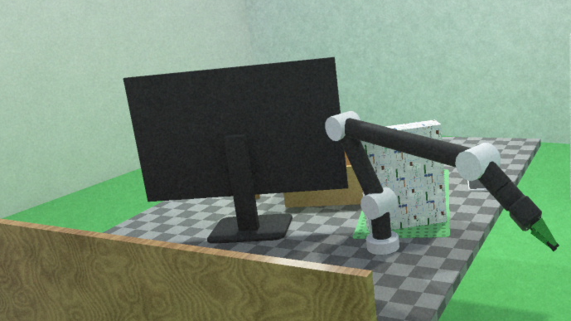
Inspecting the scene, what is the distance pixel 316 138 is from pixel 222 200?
1.719 feet

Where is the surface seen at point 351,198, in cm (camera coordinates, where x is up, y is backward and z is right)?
(-11.4, -178.8, 19.8)

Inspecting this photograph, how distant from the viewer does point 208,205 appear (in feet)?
6.439

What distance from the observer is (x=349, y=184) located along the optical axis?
5.828 ft

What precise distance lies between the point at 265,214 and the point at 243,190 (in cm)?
19.2

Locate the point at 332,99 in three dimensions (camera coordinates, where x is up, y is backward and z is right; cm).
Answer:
(15.8, -156.0, 12.3)

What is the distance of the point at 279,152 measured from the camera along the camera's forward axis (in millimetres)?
1627

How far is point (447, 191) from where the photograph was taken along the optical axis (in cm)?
179.4

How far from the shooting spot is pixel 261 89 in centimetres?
158.4

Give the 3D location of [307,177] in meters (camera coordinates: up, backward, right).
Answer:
(-0.045, -1.634, 0.061)

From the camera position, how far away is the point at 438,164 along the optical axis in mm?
1533

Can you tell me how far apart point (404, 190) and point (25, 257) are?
0.900 metres

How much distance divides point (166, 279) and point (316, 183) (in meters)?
0.639

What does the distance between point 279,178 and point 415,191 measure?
0.370 meters

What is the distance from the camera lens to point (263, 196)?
1.977m

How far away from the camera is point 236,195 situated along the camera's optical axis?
165.7 centimetres

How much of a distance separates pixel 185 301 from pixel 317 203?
794 mm

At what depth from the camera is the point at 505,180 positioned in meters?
1.126
